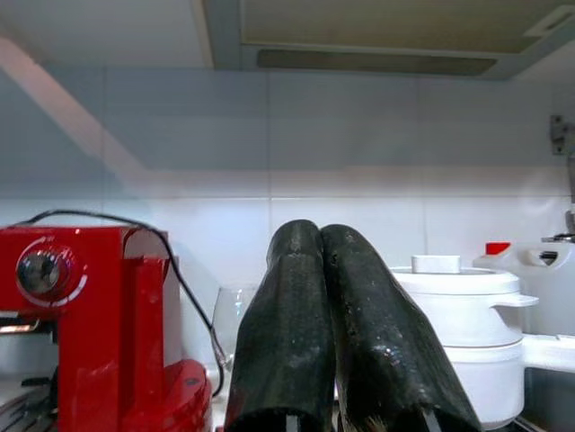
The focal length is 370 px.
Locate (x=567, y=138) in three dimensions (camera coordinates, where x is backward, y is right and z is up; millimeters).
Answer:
(-754, 585, 154)

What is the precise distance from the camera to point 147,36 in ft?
1.779

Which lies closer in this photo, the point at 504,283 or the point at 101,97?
the point at 504,283

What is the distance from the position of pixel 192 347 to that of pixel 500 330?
43.6 centimetres

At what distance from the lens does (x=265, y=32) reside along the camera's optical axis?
0.538 m

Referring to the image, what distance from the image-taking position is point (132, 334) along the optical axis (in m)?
0.416

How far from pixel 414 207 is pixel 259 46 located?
395mm

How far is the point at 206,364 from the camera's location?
58.0cm

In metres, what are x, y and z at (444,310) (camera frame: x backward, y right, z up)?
(-0.397, 0.172, -0.109)

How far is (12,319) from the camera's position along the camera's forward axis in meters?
0.422

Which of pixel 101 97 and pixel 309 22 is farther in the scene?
pixel 101 97

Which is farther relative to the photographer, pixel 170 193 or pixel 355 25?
pixel 170 193

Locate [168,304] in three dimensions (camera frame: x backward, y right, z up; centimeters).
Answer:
(-47.0, -15.5, -12.0)

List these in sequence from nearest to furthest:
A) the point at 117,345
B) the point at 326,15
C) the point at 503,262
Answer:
the point at 117,345 → the point at 326,15 → the point at 503,262

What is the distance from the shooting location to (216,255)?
61.2 centimetres

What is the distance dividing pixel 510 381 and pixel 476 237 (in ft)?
1.162

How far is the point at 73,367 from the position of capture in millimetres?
387

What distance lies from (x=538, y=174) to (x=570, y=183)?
72 mm

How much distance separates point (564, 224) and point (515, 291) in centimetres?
44.3

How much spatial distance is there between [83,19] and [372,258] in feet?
1.944

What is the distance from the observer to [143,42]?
0.558 meters

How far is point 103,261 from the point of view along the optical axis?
397 millimetres

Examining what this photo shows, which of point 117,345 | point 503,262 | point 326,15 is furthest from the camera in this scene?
point 503,262
